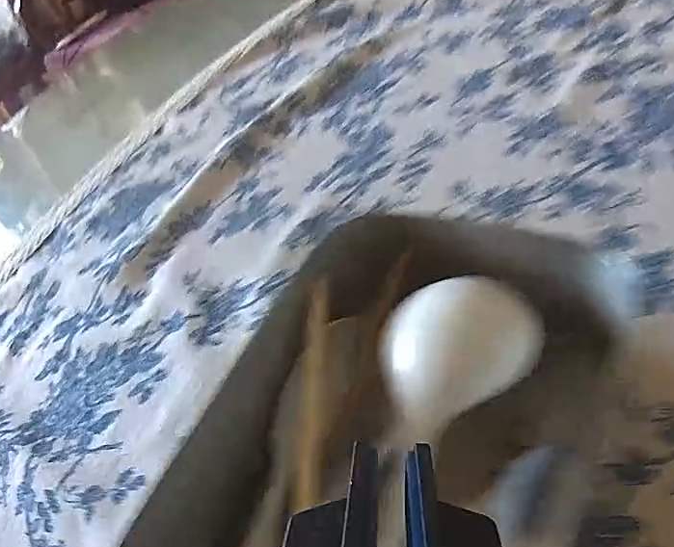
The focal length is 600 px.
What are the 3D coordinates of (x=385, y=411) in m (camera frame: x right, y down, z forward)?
(0.017, 0.049, 0.208)

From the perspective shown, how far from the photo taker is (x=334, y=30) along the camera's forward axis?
1.820ft

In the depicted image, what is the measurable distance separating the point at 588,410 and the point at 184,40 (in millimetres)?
667

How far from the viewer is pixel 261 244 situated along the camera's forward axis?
338 mm

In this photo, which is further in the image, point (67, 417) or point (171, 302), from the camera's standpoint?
point (171, 302)

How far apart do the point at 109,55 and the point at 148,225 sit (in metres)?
0.537

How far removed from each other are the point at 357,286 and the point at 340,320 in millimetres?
16

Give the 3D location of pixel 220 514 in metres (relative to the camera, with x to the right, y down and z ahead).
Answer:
(-0.043, 0.086, 0.198)

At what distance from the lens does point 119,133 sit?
0.537 metres

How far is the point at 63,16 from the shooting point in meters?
1.523

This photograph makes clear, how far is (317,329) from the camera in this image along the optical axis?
0.224 metres

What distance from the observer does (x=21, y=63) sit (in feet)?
5.082

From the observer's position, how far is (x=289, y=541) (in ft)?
0.292

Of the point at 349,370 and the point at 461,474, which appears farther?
the point at 349,370

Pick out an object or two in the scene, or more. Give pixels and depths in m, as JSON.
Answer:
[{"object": "white spoon", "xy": [461, 357], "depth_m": 0.193}, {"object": "tray", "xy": [220, 478], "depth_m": 0.198}]

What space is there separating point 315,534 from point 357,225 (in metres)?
0.160

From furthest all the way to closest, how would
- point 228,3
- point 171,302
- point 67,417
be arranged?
point 228,3 > point 171,302 > point 67,417

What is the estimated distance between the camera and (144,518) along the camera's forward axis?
17.1 centimetres
